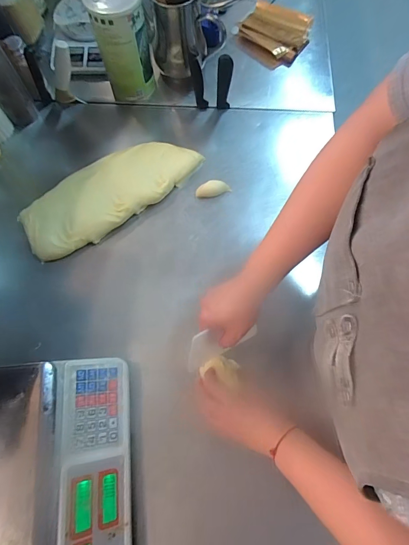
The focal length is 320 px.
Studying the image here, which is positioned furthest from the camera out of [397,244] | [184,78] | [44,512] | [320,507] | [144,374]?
[184,78]

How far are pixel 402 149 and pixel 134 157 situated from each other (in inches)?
20.15

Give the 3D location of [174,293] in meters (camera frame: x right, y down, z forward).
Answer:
(-0.057, 0.041, 0.610)

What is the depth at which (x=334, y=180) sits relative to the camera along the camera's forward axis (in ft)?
1.144

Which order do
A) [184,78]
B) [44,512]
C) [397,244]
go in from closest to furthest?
[397,244]
[44,512]
[184,78]

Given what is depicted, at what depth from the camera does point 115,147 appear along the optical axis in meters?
0.763

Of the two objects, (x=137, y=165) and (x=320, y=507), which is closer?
(x=320, y=507)

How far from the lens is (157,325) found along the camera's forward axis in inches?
23.51

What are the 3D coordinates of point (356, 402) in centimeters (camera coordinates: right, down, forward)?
(10.6, 9.0, 22.2)

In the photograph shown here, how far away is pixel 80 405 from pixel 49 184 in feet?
1.720

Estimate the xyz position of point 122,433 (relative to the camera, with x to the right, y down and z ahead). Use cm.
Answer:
(-12.5, 24.5, 48.5)

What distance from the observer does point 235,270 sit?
61.7cm

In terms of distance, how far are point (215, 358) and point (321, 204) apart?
0.294 m

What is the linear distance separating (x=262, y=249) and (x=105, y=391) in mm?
320

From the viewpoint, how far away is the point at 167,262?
61.5 centimetres

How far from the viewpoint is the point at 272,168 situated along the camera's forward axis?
0.677 meters

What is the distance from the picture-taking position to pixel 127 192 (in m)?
0.611

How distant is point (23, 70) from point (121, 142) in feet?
0.732

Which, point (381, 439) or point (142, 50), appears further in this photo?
point (142, 50)

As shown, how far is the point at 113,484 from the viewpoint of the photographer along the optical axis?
0.454m

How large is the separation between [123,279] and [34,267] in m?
0.161

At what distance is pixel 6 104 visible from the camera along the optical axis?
62.1cm
